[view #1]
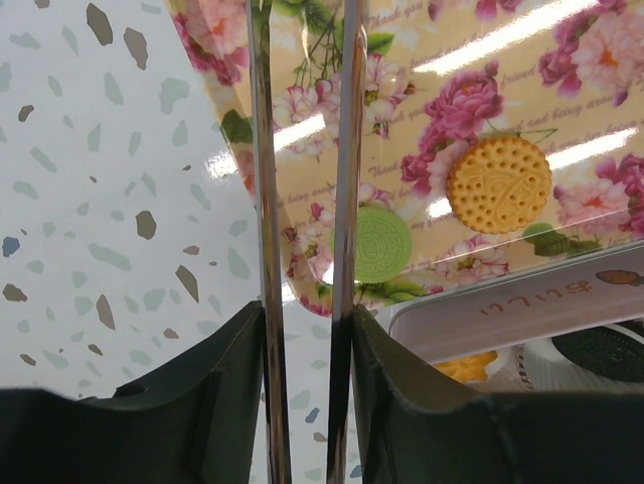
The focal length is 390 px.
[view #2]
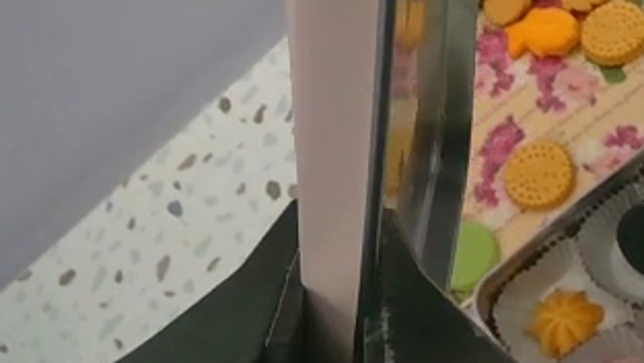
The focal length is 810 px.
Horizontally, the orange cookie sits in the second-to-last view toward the right.
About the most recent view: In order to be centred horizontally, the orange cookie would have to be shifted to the left.
